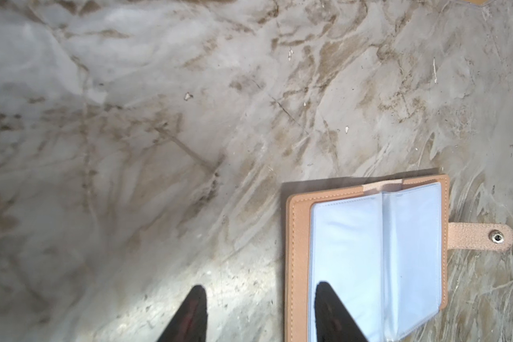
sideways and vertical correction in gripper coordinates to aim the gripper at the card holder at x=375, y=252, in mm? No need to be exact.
Right: 73 mm and down: 46 mm.
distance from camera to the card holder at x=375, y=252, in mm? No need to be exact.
171 mm.
